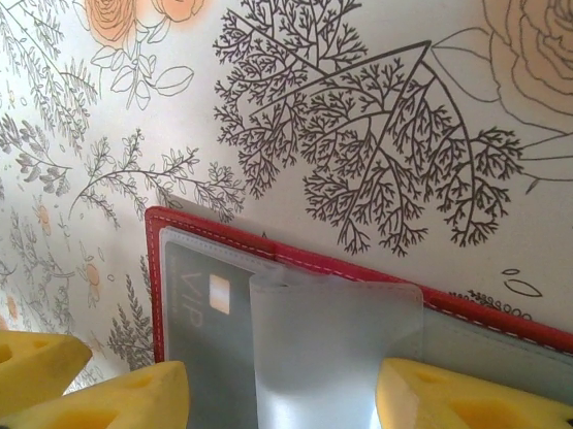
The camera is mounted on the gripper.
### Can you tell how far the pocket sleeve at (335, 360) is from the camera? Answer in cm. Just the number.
9.2

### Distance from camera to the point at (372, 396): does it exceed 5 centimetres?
Yep.

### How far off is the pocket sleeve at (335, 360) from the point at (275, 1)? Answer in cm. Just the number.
8.7

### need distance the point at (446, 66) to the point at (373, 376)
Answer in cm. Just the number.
6.8

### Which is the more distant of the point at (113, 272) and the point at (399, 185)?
point at (113, 272)

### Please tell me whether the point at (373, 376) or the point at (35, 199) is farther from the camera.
point at (35, 199)

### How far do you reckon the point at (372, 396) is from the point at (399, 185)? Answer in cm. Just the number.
4.9

